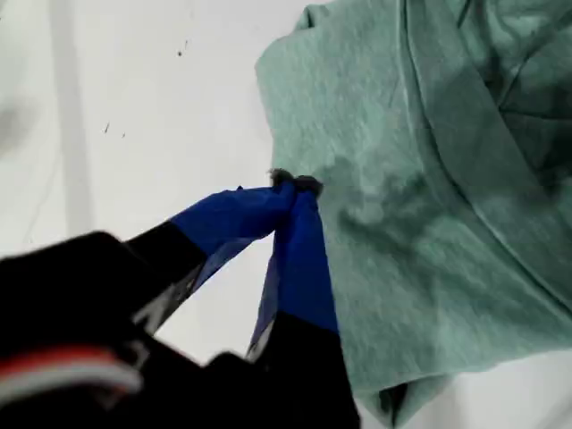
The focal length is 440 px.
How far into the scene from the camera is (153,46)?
29.1cm

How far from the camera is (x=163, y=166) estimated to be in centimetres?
28.3

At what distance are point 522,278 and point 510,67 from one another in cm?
8.5

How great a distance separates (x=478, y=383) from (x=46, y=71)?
37.2 centimetres

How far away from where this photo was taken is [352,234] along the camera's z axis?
20.2 cm

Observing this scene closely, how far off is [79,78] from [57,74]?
0.092 ft

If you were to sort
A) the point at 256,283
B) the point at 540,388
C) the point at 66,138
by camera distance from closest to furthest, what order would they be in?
the point at 540,388, the point at 256,283, the point at 66,138

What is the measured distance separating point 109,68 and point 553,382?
0.317 metres

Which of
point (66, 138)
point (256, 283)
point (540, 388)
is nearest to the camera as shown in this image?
point (540, 388)

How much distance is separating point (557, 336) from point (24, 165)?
1.279 ft

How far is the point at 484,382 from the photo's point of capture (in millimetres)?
181

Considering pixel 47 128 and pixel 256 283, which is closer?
pixel 256 283

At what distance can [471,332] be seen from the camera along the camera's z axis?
17.4 centimetres

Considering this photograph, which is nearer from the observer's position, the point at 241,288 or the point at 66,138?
the point at 241,288

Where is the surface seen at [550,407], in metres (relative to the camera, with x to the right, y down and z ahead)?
(0.101, 0.073, 0.167)

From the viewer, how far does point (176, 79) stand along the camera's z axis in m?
0.278

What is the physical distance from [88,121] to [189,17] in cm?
11.3

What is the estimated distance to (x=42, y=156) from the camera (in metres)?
0.357

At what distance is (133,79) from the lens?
0.301 metres

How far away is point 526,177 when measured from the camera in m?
0.172

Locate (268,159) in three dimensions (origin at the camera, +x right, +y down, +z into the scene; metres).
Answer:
(-0.008, -0.030, 0.240)

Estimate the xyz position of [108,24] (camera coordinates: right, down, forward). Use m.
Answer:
(-0.124, -0.136, 0.315)

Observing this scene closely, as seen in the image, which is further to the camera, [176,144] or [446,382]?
[176,144]
